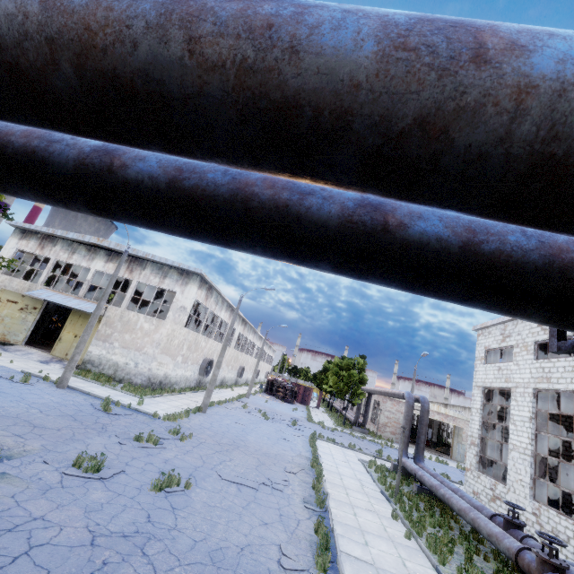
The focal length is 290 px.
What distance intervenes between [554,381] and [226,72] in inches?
754

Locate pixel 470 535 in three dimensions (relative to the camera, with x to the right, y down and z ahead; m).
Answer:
(7.10, 9.63, 11.11)

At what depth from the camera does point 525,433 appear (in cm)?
1482

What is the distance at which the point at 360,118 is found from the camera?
891 mm

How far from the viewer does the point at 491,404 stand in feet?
63.4

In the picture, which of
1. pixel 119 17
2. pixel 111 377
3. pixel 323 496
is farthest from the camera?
pixel 111 377

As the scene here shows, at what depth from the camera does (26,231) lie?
2659cm

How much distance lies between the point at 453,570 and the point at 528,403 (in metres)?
10.3

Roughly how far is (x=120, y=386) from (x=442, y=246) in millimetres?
23627

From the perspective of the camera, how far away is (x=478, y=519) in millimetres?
10297

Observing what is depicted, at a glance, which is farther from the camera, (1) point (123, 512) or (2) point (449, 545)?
(2) point (449, 545)

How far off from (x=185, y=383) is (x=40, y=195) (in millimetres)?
27979

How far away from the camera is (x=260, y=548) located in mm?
7016

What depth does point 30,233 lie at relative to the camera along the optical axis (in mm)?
26500

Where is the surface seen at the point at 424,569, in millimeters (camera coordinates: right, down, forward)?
(3976, 8147, 8289)

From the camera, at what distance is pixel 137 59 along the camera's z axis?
96cm

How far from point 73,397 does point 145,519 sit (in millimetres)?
11075

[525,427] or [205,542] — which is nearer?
[205,542]

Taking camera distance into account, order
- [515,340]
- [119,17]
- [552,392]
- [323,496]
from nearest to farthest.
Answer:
[119,17] → [323,496] → [552,392] → [515,340]

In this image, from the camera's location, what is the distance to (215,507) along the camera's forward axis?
830 cm

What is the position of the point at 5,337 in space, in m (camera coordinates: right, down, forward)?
(-22.13, 3.99, 22.59)

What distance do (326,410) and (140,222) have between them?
52923mm

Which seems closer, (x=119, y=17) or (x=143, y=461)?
(x=119, y=17)
